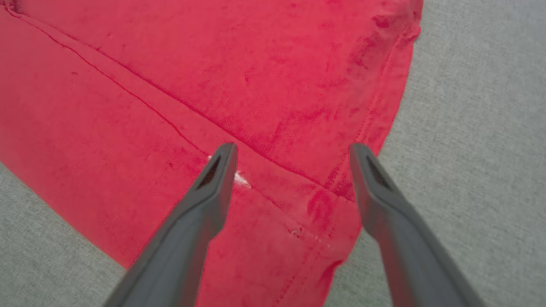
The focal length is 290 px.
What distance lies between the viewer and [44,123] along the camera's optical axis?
18.0 cm

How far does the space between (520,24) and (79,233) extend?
34.0cm

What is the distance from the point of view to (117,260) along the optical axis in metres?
0.157

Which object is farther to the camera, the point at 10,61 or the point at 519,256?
the point at 10,61

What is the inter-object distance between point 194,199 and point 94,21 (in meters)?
0.197

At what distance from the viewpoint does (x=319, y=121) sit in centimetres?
17.2

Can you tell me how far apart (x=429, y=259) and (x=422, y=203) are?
107mm

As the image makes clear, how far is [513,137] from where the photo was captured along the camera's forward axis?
17.0 cm

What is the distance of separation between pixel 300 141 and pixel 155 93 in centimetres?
9.5

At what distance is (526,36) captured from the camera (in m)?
0.197

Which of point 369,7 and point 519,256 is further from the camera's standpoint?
point 369,7

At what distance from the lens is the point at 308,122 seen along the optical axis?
0.565 ft

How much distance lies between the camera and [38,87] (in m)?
0.186

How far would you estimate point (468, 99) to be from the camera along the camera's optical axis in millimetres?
178

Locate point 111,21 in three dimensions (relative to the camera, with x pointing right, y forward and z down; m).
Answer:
(-0.117, 0.204, -0.096)

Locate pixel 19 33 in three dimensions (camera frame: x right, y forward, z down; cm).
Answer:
(-18.1, 19.9, -8.5)

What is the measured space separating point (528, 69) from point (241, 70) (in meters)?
0.205

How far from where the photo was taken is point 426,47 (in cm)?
19.1

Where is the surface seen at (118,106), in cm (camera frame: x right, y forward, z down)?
(-9.6, 17.9, -2.9)

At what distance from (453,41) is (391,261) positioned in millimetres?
191

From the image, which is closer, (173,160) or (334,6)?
(173,160)
